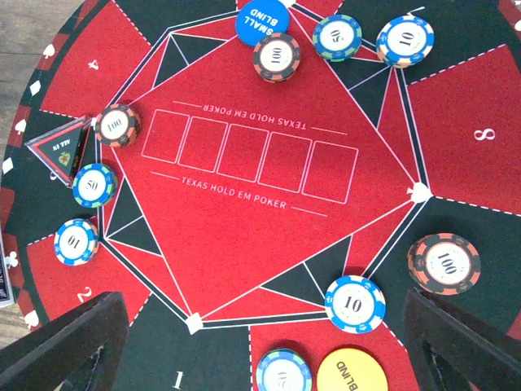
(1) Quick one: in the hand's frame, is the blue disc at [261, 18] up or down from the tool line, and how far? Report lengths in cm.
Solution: up: 9.6
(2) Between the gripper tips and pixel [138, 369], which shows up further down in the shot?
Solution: pixel [138, 369]
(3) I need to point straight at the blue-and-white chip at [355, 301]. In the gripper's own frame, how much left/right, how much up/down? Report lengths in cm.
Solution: right: 6.6, down: 9.3
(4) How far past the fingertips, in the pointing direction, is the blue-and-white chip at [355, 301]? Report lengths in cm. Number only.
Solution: 10.2
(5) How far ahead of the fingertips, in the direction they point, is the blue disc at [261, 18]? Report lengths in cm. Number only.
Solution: 25.2
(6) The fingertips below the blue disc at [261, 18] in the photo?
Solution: yes
